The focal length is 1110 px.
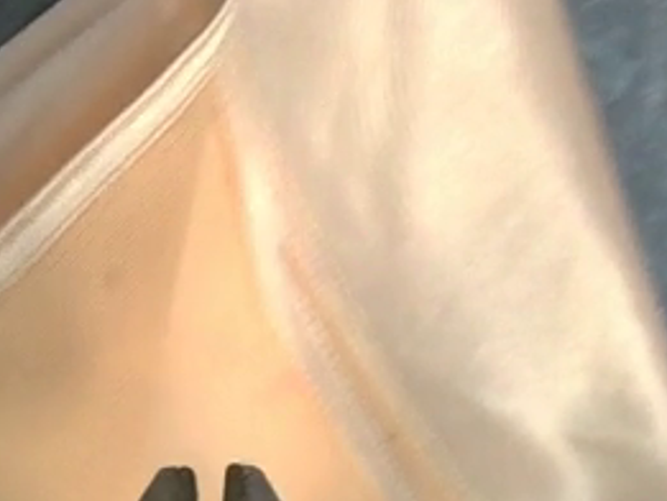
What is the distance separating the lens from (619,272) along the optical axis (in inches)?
10.74

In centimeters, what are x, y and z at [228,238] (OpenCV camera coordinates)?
(-2.0, -0.2, 20.5)

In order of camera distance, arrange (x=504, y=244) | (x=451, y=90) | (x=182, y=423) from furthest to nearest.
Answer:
(x=504, y=244) → (x=451, y=90) → (x=182, y=423)

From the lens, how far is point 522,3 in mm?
237

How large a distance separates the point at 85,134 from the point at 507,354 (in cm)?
13.4

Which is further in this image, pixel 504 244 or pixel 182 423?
pixel 504 244

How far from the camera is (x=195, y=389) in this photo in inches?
8.20

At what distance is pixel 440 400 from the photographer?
264 mm

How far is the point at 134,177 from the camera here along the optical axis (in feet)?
0.578

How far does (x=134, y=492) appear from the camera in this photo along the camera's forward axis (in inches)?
7.97

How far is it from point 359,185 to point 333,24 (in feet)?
0.111

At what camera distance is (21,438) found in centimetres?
17.9

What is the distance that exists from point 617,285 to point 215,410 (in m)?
0.111

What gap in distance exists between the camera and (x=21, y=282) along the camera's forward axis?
0.545ft

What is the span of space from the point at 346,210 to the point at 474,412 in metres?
0.069

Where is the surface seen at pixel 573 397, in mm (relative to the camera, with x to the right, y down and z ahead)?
(60, 37, 283)

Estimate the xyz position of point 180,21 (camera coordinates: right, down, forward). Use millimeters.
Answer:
(-25, -37, 181)

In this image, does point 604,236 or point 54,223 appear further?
point 604,236

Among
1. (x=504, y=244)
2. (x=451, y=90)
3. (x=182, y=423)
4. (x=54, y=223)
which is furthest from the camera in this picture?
(x=504, y=244)

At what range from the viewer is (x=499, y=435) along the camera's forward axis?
279mm

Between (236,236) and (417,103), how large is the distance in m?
0.053

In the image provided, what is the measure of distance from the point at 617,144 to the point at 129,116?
17.8 centimetres

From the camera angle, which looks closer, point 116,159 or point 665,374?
point 116,159
